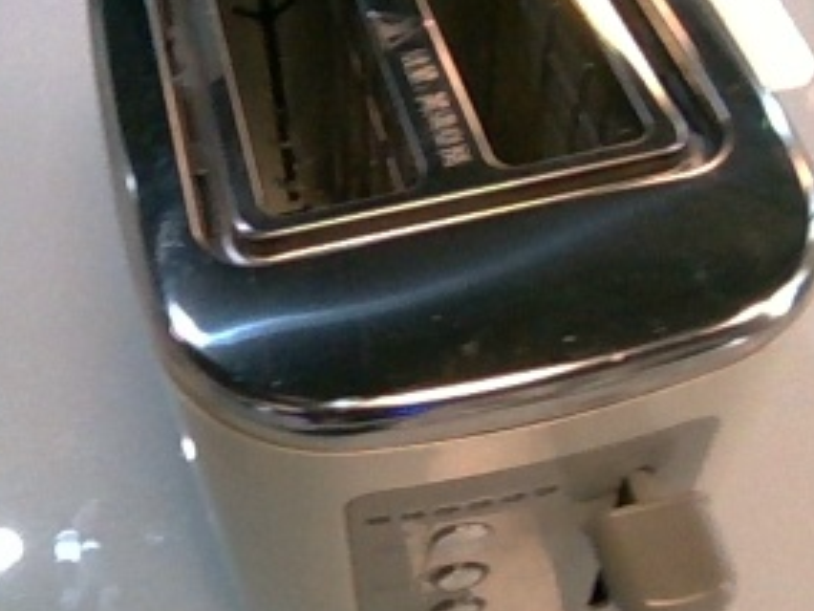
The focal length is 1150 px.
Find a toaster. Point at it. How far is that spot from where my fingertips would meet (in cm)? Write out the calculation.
Where the fingertips would meet: at (367, 585), depth ≈ 10.0 cm
Toaster: at (471, 213), depth ≈ 24.4 cm
Forward = object depth - fingertip depth = 24.4 - 10.0 = 14.4 cm
Right of the fingertips ≈ 3.3 cm
Down from the fingertips ≈ -4.7 cm
Straight-line distance = √(forward² + right² + down²) = √(14.4² + 3.3² + (-4.7)²) = 15.5 cm
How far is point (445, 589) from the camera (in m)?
0.292
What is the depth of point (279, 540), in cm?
27.2
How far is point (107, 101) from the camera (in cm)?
29.2
